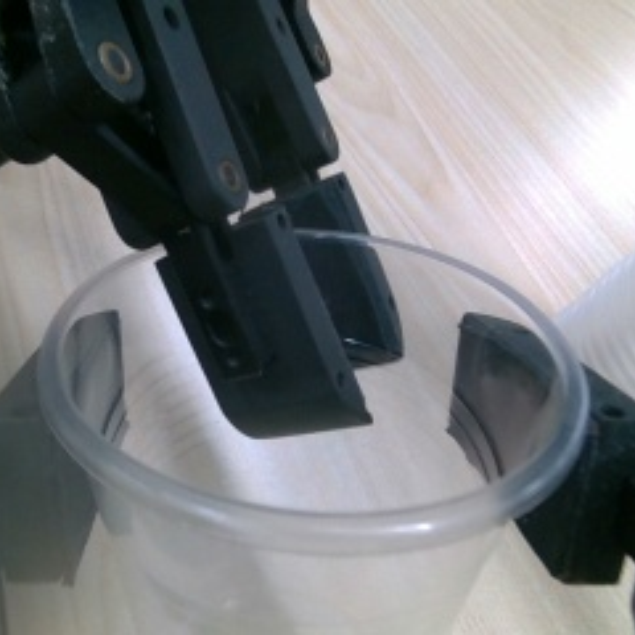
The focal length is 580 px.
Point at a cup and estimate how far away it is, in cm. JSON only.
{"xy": [321, 533], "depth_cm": 5.8}
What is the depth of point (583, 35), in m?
0.36
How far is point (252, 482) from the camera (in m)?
0.17
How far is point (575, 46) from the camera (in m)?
0.35
